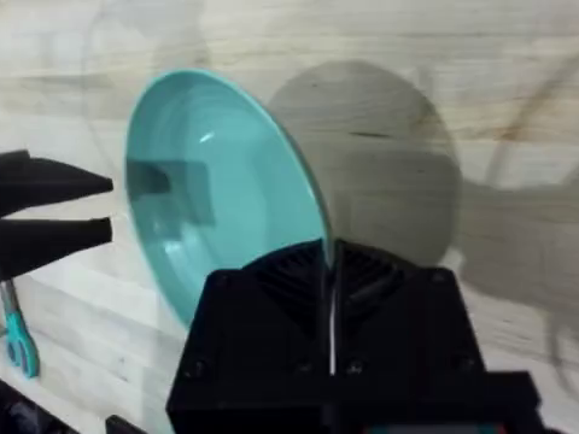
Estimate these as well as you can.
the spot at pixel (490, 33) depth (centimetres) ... 25.1
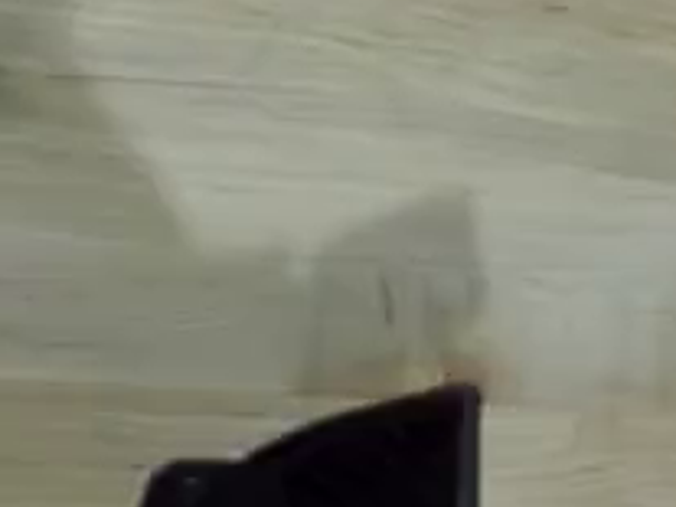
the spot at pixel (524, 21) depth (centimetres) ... 43.0
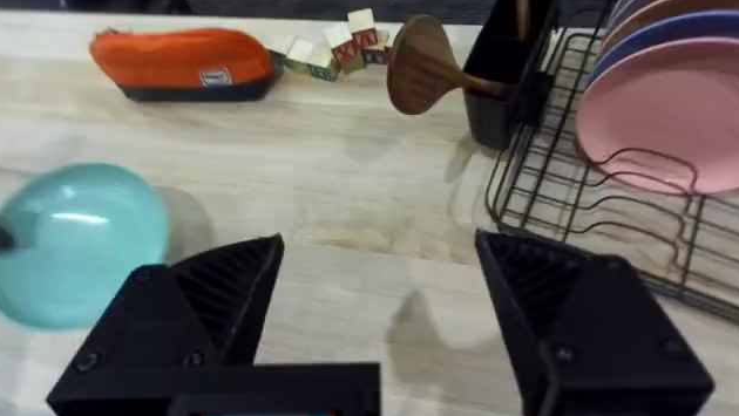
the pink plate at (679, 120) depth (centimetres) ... 38.6
